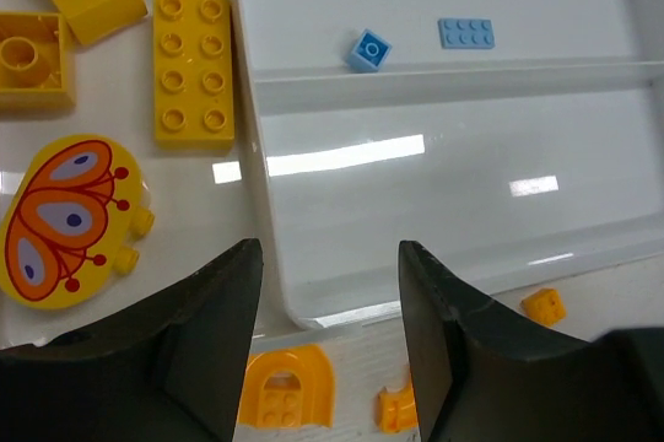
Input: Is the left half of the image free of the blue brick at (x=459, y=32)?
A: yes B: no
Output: A
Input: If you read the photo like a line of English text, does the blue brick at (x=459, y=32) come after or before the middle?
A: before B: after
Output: B
